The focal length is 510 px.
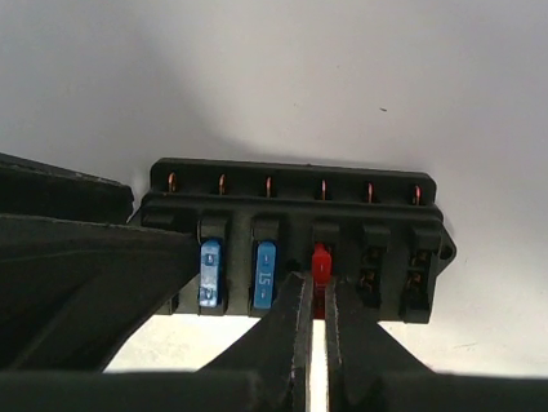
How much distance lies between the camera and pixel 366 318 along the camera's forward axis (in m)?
0.10

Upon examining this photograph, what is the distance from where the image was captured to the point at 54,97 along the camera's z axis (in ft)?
0.57

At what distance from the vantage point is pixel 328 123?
170 mm

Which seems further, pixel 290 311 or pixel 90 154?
pixel 90 154

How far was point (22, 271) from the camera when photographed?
0.10 metres

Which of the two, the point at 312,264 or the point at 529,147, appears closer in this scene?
the point at 312,264

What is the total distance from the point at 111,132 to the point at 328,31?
78 millimetres

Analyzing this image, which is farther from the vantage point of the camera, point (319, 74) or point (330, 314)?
point (319, 74)

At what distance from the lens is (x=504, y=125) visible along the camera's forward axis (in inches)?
6.57

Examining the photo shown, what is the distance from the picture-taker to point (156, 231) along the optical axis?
141 mm

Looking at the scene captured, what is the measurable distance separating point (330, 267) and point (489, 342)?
0.08 meters

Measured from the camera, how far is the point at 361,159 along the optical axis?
173 millimetres

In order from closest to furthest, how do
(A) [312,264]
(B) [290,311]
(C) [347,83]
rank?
(B) [290,311] → (A) [312,264] → (C) [347,83]

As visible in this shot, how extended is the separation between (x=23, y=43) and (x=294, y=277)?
113 millimetres

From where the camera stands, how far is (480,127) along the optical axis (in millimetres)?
167

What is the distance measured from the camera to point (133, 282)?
130 millimetres

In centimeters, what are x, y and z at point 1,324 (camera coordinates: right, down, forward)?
(-5.1, 2.3, 10.1)

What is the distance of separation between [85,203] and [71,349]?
2.00 inches

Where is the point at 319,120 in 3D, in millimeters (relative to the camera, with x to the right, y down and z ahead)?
(15, -28, 170)

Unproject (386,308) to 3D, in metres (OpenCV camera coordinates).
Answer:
(0.036, 0.033, 0.159)

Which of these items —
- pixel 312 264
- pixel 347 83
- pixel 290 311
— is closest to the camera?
pixel 290 311

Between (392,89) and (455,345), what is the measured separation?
101 millimetres
